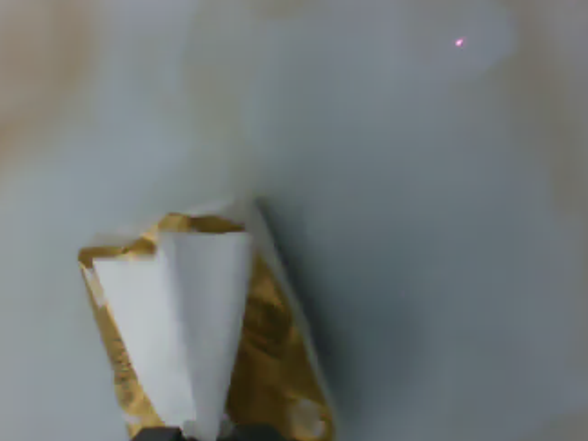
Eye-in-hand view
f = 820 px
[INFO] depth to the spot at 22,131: 39.6 centimeters
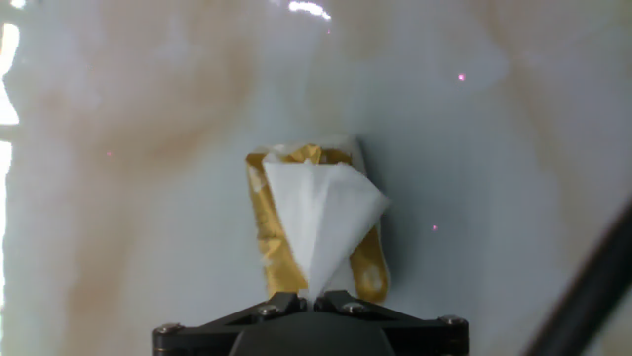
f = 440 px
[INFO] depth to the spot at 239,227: 36.5 centimeters
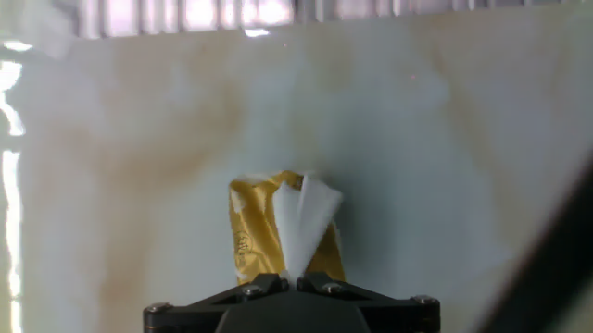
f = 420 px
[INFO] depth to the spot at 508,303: 43.5 centimeters
